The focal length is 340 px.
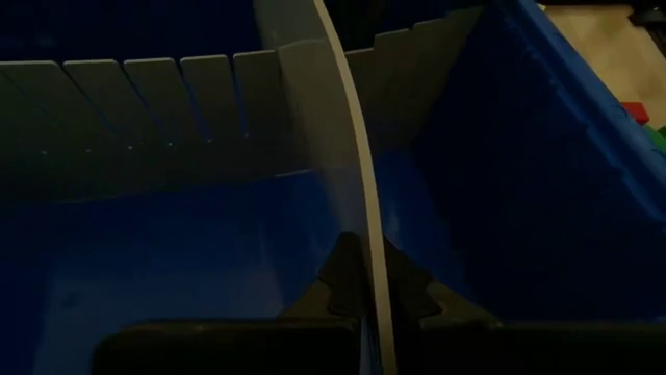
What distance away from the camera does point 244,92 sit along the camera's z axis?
0.188 metres

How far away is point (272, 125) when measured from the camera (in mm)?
213

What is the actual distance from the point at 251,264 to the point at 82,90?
0.140 meters

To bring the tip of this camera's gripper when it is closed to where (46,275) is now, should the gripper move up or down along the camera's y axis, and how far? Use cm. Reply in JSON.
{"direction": "down", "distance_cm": 3.7}

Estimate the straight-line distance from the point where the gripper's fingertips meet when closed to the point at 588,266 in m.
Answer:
0.119

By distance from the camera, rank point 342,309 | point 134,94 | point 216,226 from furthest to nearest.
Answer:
point 216,226
point 134,94
point 342,309

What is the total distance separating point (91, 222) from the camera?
0.762ft

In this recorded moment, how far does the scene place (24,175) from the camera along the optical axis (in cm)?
20.5

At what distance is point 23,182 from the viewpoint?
0.691 feet

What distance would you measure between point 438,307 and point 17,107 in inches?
8.42

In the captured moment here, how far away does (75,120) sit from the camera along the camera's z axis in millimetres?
180

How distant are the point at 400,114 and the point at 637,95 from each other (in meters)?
0.445

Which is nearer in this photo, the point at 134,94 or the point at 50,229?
the point at 134,94

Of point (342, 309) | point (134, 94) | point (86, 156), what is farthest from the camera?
point (86, 156)

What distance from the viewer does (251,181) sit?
0.258 metres

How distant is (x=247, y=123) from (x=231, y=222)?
7.8 cm

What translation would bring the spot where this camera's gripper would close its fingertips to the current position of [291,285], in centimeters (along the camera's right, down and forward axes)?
(-4.0, 4.6, 12.0)

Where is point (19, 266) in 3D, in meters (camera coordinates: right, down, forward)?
(-0.207, 0.049, 0.218)

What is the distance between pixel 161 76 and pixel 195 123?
1.42 inches

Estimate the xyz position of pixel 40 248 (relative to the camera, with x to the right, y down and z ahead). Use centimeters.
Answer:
(-19.8, 3.9, 22.3)

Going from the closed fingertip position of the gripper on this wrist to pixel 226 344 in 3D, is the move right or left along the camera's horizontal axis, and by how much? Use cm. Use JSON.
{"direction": "left", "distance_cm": 2.1}

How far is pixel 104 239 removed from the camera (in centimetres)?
23.0

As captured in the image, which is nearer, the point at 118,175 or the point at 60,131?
the point at 60,131

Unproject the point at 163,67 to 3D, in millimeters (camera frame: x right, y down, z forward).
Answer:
(-85, -61, 165)

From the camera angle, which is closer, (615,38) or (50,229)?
(50,229)

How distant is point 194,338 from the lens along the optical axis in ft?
0.113
